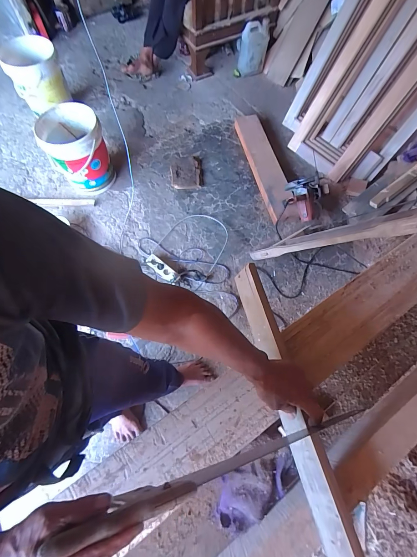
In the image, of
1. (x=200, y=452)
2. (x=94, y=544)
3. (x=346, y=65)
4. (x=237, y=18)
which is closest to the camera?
(x=94, y=544)

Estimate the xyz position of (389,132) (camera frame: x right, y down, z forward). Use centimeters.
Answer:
(101.0, -81.4, 156.2)

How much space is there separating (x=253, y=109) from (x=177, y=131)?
0.54 m

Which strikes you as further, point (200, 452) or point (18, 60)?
point (18, 60)

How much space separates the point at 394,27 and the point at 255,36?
824 mm

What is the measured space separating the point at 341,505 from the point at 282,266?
112.5 centimetres

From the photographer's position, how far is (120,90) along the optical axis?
1974mm

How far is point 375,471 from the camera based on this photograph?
1.789ft

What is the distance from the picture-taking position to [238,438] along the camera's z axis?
570mm

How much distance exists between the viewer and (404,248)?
773 millimetres

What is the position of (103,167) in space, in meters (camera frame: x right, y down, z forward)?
(-0.560, -0.594, 1.491)

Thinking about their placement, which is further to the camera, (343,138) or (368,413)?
(343,138)

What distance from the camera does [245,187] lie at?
5.562 ft

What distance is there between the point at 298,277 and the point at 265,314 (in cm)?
92.9

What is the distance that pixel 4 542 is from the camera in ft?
0.99

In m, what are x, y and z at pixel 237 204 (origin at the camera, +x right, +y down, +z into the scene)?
(0.171, -0.434, 1.648)

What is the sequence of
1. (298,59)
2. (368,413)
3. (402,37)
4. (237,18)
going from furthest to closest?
1. (298,59)
2. (237,18)
3. (402,37)
4. (368,413)

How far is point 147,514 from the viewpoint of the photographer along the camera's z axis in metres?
0.32

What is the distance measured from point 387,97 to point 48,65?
184.9cm

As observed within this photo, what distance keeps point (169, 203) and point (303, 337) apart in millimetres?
1213

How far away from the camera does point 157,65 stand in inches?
75.55

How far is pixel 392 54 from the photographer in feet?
4.87

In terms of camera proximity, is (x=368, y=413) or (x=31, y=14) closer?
(x=368, y=413)
